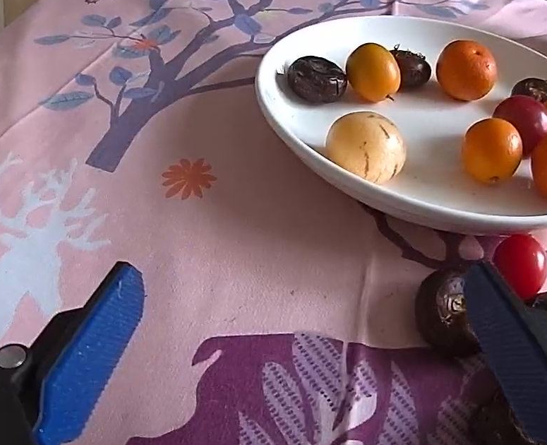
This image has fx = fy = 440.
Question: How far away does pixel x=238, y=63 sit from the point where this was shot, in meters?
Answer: 0.335 metres

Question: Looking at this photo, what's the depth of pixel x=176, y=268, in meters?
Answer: 0.204 metres

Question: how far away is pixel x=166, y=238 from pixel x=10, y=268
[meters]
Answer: 0.087 metres

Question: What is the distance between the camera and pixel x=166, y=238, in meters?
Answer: 0.216 metres

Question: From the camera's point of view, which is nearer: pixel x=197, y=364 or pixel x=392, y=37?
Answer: pixel x=197, y=364

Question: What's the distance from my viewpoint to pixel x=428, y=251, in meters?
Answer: 0.208 metres

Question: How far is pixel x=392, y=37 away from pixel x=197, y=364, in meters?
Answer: 0.305 metres

